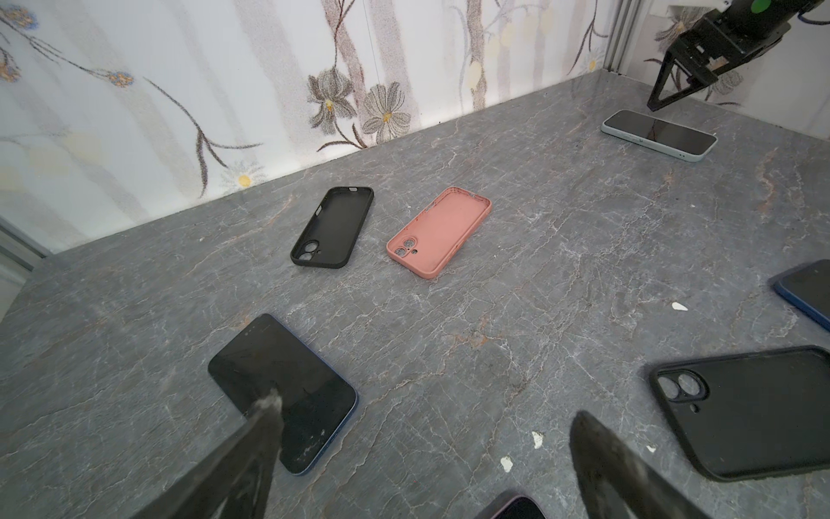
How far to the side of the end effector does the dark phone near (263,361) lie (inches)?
5.9 inches left
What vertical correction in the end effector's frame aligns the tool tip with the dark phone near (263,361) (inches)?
4.7 inches down
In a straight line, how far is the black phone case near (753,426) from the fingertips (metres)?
0.279 metres
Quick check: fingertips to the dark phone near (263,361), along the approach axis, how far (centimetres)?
14.5 centimetres
